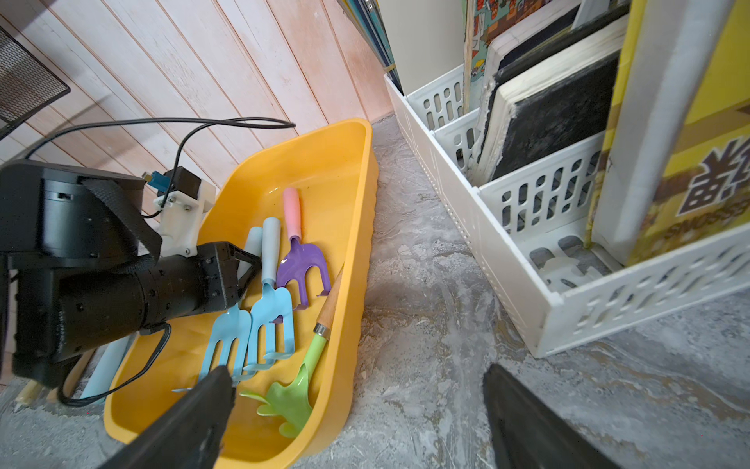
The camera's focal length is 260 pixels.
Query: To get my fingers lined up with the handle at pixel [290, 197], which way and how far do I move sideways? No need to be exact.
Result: 11 centimetres to the left
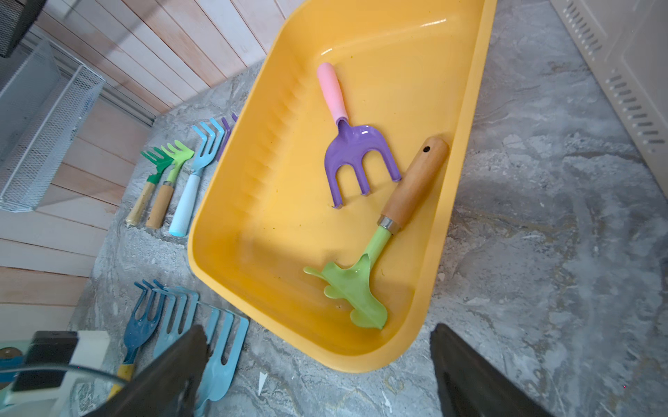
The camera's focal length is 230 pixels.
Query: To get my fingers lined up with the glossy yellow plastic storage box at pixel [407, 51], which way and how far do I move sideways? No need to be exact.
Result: 10 centimetres to the right
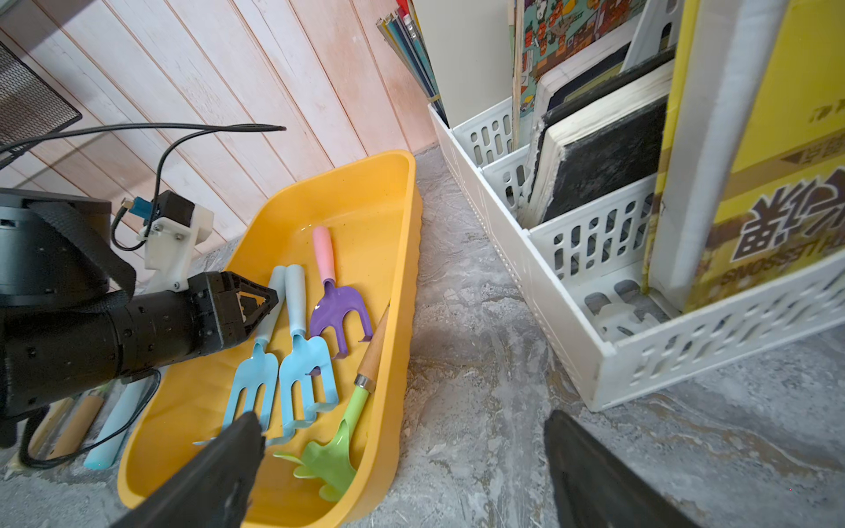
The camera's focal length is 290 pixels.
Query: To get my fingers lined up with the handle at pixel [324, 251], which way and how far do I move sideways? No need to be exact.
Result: 11 centimetres to the left
